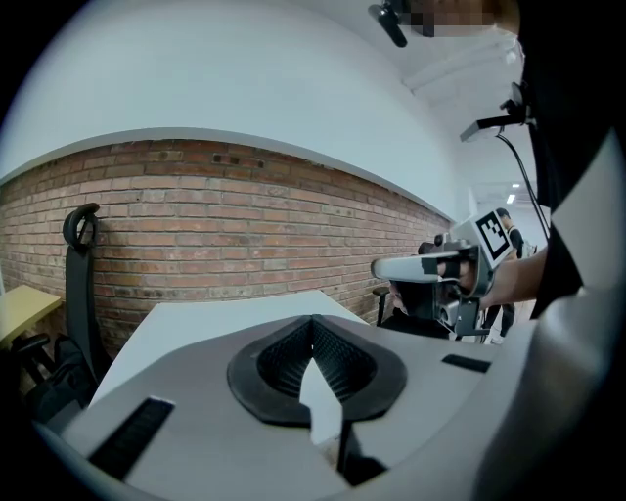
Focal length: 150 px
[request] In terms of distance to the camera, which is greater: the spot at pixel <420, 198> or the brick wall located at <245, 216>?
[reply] the spot at pixel <420, 198>
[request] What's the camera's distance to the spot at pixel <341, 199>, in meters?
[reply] 0.818 meters
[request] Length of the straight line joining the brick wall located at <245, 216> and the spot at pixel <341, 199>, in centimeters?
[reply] 52.9 centimeters
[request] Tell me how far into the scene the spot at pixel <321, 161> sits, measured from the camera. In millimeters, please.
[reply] 656 millimeters
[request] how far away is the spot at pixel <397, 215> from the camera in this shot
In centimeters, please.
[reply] 112.7 centimeters
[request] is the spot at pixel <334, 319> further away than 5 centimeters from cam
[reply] yes
